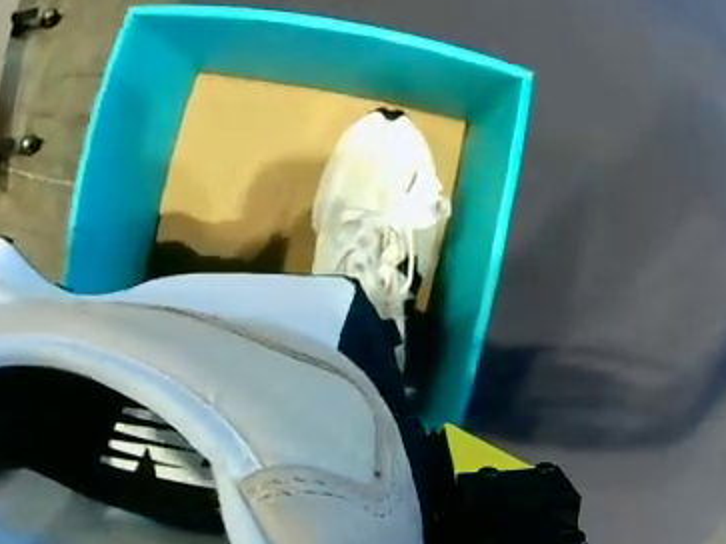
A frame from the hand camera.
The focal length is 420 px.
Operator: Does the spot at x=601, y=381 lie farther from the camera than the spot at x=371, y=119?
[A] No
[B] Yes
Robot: [B] Yes
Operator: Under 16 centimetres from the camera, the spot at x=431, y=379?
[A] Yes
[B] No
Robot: [B] No
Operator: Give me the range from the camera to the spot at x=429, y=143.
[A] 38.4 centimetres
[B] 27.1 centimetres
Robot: [A] 38.4 centimetres
